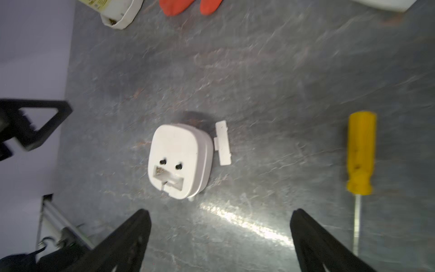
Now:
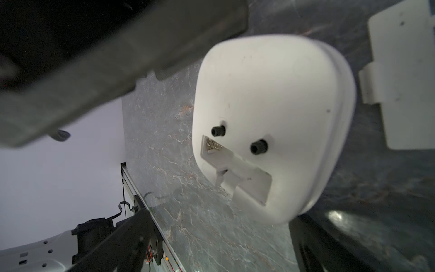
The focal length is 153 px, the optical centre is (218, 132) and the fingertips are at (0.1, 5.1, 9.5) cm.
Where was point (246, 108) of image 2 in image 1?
[174, 150]
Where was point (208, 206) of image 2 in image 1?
[151, 209]
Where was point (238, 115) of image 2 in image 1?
[171, 154]
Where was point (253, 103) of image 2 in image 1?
[176, 149]
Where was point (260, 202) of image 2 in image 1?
[180, 189]
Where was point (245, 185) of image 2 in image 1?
[175, 185]
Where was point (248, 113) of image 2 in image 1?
[175, 152]
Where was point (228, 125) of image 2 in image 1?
[167, 159]
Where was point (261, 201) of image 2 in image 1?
[178, 187]
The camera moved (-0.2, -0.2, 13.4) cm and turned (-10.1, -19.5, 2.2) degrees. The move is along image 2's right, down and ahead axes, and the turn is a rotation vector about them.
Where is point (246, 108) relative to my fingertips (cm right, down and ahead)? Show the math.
In image 1: (174, 150)
Lens distortion: small, but non-square pixels can throw off triangulation
Depth: about 8.1 cm
Right of the camera = (x - centre x) * depth / focal length = (246 - 218) * 8.1 / 153 = 1.5 cm
Down from the camera = (y - centre y) * depth / focal length = (108 - 132) * 8.1 / 153 = -1.3 cm
Offset = (right, down, depth) - fingertips = (1.5, -1.3, 8.1) - (0.1, 5.1, 9.5) = (1.4, -6.4, -1.4) cm
If I closed now, would that point be between the fingertips? no
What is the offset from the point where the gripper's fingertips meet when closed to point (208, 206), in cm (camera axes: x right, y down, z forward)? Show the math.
In image 1: (151, 209)
Lens distortion: small
Corrected for the turn = (151, 209) rotated by (10.1, 19.5, -2.2) degrees = (211, 174)
Disparity in y = 174 - 206 = -32 px
Pixels from centre = 174 - 132 = 42 px
Depth = (focal length * move down - pixels from centre * move ahead) / disparity = (153 * (-0.2) - 42 * 13.4) / (-32) = (-30.6 - 562.8) / (-32) = -593.4 / (-32) = 18.5 cm
Right of the camera: about -1.3 cm
Down from the camera: about 8.4 cm
Offset = (right, down, depth) - fingertips = (-1.3, 8.4, 18.5) - (0.1, 5.1, 9.5) = (-1.4, 3.3, 9.0) cm
If I closed now, would that point be between the fingertips? no
